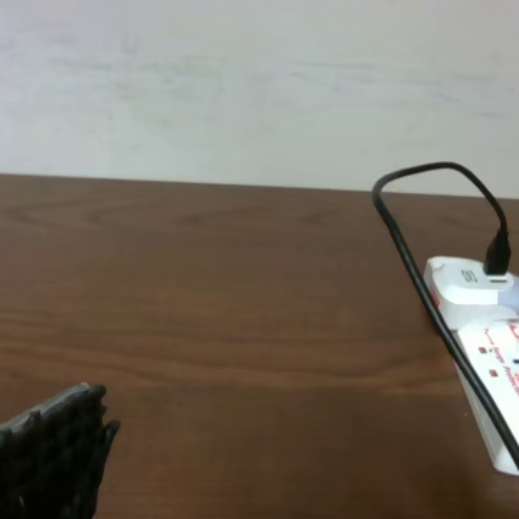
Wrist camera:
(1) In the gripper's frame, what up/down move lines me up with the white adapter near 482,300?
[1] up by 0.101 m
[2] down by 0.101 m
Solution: [2] down by 0.101 m
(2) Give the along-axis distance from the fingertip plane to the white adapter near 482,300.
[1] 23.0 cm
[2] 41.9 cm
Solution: [1] 23.0 cm
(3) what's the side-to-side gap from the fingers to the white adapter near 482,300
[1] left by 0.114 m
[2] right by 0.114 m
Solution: [2] right by 0.114 m
